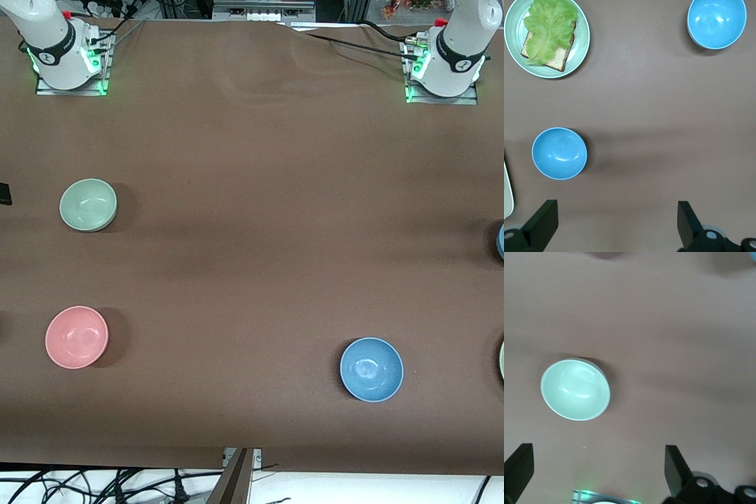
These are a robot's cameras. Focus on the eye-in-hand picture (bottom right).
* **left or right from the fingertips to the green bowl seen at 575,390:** Left.
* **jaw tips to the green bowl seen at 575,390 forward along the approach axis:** 32.5 centimetres.
